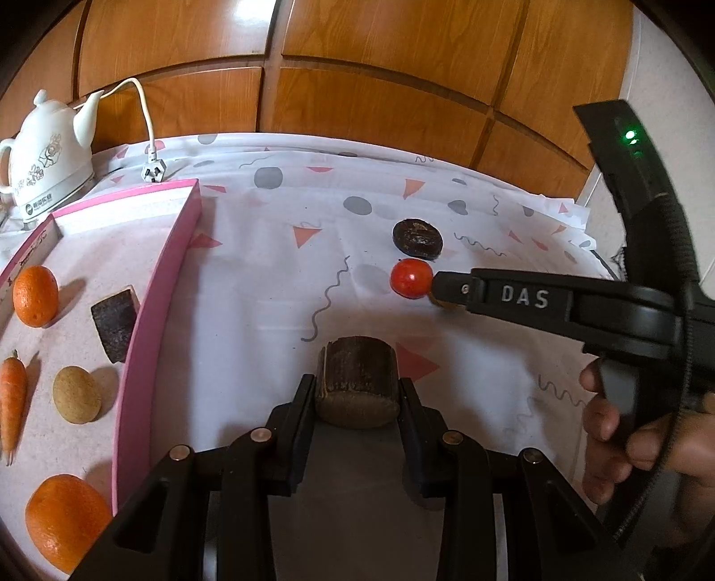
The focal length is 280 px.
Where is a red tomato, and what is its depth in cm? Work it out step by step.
Location: (410, 277)
Endpoints: (391, 274), (431, 282)
Size in pixels = √((431 - 391)² + (282 - 274)²) = 41 px
Physical size ≈ 2.7 cm
Depth = focal length × physical size / size in pixels = 280 × 2.7 / 41 = 18.4 cm
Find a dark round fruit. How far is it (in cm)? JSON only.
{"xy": [418, 238], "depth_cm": 21.3}
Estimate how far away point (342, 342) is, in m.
0.11
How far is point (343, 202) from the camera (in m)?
0.27
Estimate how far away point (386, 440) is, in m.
0.11
